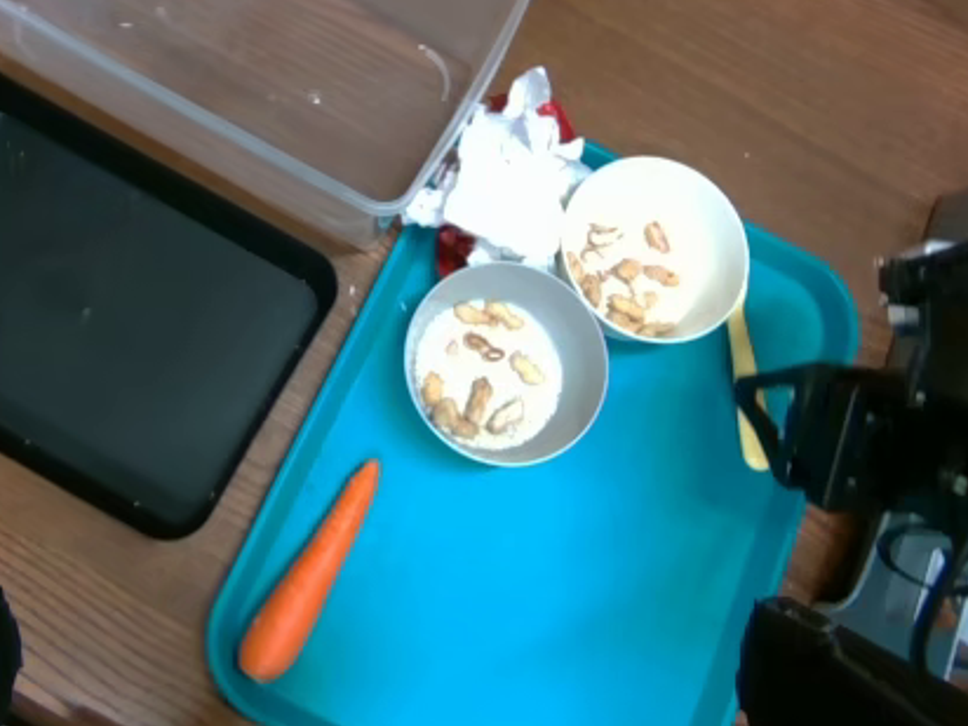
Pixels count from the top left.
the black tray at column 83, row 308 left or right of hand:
left
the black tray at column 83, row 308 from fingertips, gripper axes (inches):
7.1 left / 4.2 down / 14.1 forward
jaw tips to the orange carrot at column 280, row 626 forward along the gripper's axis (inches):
9.4
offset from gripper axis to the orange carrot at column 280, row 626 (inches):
2.1 left / 9.6 down
